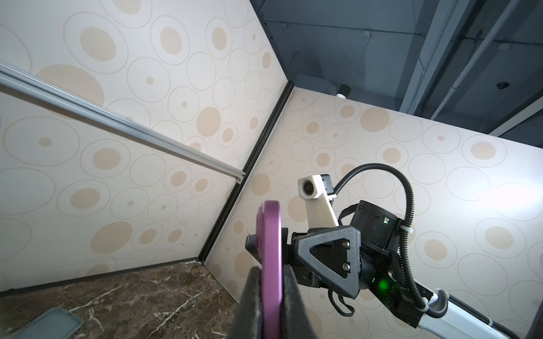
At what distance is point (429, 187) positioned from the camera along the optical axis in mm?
640

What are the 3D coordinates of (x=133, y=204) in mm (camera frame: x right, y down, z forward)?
(-426, 104, 600)

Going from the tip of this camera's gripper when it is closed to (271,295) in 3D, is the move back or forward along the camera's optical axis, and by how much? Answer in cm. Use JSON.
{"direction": "back", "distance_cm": 2.3}

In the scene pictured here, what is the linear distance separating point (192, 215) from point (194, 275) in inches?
8.75

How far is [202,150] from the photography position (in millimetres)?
721

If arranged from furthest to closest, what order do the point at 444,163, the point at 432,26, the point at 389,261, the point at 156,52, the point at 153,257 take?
the point at 432,26 → the point at 153,257 → the point at 444,163 → the point at 156,52 → the point at 389,261

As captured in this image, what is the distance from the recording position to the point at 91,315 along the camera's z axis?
1.497ft

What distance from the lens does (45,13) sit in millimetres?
336

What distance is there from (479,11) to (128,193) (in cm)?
308.7

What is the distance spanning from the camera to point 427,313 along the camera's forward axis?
27.1 centimetres

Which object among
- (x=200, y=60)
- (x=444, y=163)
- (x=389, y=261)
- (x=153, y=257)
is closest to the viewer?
(x=389, y=261)

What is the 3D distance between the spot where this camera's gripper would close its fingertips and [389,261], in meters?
0.27

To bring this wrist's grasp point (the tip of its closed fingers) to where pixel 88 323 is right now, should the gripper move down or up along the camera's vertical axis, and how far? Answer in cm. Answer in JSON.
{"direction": "down", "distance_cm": 28.5}

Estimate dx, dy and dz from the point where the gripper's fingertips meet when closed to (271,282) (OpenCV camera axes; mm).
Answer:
(2, -10, -21)

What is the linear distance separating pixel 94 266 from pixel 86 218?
167mm

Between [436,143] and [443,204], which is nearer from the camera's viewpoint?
[443,204]

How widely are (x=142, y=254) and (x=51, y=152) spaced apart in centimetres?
43.1

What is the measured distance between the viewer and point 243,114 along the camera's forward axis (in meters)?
0.81

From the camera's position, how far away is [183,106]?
59.4 centimetres

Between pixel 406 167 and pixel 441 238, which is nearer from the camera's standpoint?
pixel 441 238

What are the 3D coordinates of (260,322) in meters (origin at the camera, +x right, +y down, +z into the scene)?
(-0.003, 0.049, 0.065)

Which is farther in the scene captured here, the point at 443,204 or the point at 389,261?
the point at 443,204

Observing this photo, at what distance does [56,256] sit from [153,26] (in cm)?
59.9

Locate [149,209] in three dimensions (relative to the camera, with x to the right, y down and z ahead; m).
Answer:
(-0.407, 0.127, 0.645)

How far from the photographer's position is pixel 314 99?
0.91 m

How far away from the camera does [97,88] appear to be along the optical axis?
426mm

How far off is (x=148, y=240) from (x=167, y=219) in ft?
0.28
